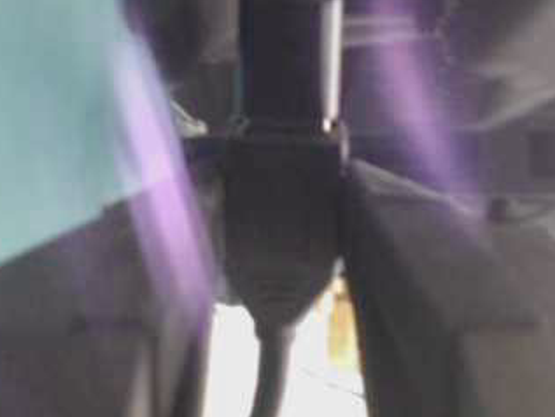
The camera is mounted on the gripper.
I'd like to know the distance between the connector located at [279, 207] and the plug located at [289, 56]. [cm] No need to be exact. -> 2 cm
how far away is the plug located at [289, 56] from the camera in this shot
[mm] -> 159 mm
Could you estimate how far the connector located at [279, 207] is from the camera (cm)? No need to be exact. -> 16 cm
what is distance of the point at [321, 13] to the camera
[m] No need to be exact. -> 0.16 m
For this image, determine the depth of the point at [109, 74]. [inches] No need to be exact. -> 18 in
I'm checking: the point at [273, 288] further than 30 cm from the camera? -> nope
